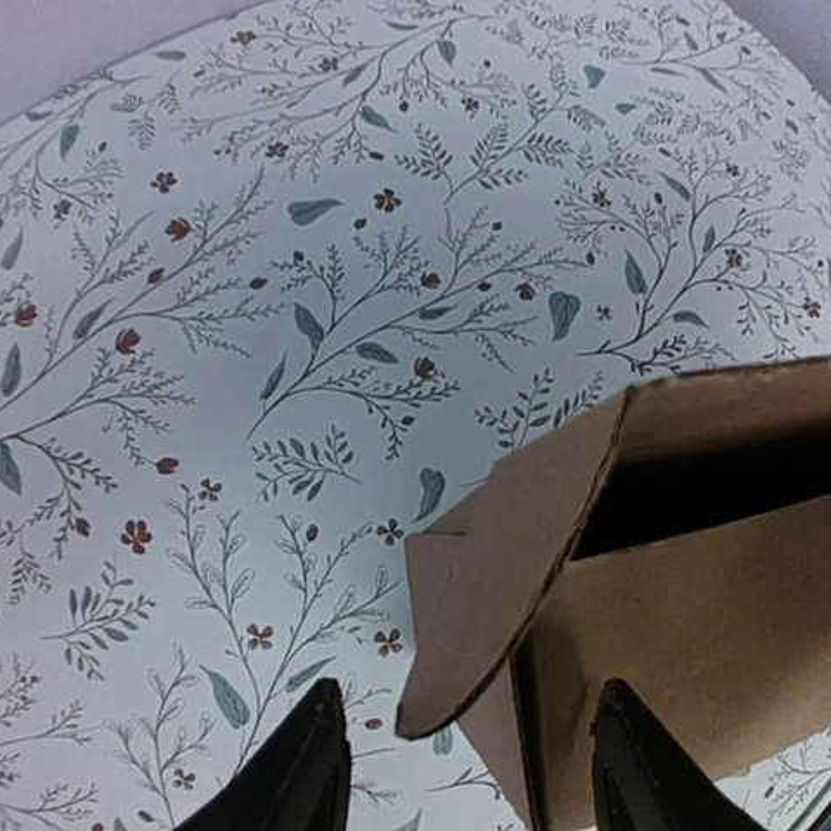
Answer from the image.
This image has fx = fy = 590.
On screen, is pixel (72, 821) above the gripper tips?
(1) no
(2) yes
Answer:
(1)
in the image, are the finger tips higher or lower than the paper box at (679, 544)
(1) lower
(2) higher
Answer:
(1)
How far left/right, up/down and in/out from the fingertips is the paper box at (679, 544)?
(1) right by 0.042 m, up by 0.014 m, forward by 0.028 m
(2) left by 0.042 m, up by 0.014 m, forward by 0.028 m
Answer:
(1)
